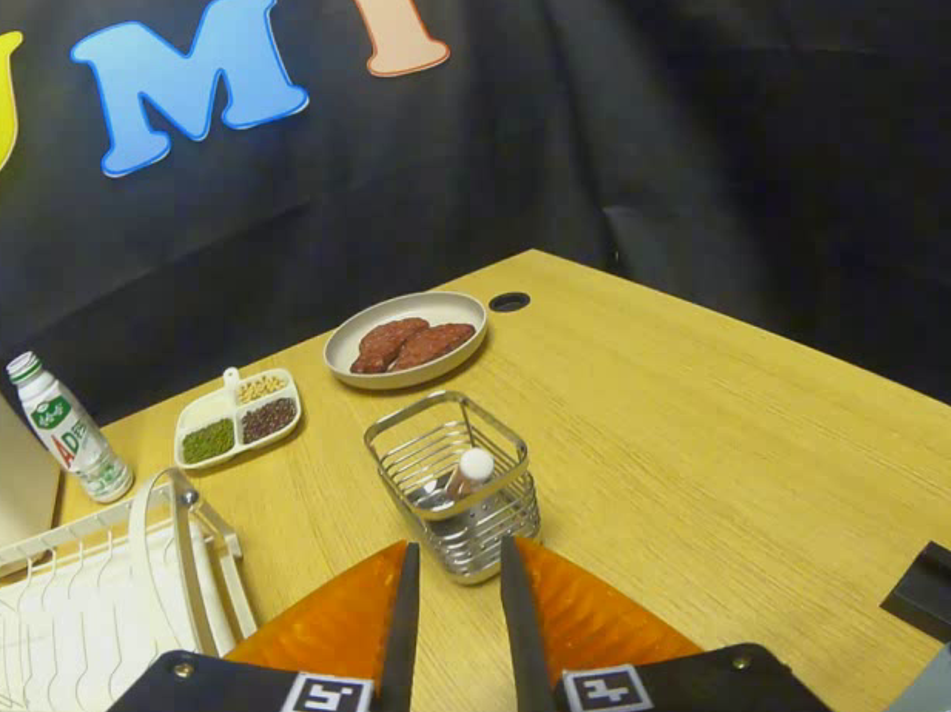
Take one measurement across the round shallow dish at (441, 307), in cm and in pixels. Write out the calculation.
Actual size ≈ 19.7 cm
Edges: (328, 367), (486, 314)
Apparent size = √((486 − 328)² + (367 − 314)²) = 167 px
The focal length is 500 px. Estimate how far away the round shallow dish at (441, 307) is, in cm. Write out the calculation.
Distance = focal length × actual size ÷ apparent size = 500 × 19.7 ÷ 167 = 59.0 cm
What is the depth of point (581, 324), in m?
0.547
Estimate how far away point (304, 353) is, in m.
0.644
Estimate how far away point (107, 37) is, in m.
0.511
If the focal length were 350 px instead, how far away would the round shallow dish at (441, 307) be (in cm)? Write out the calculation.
Distance = focal length × actual size ÷ apparent size = 350 × 19.7 ÷ 167 = 41.3 cm
